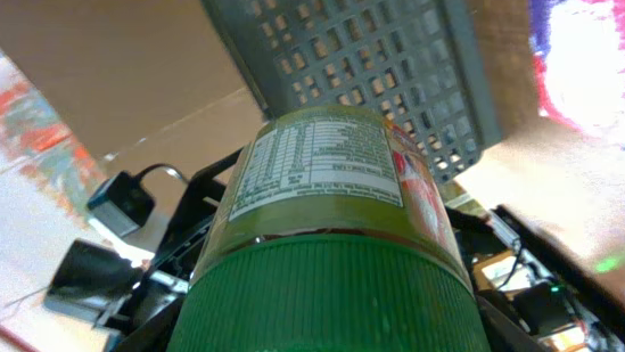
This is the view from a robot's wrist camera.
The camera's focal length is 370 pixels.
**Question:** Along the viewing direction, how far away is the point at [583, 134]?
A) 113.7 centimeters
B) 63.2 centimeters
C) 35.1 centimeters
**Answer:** C

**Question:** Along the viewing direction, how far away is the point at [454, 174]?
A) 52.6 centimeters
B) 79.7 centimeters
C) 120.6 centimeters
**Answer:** A

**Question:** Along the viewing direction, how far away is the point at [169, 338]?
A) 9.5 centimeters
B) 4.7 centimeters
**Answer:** A

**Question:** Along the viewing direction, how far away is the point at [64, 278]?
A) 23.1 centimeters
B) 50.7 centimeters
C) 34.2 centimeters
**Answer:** C

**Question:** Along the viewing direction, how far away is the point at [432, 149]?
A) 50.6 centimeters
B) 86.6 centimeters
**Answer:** A

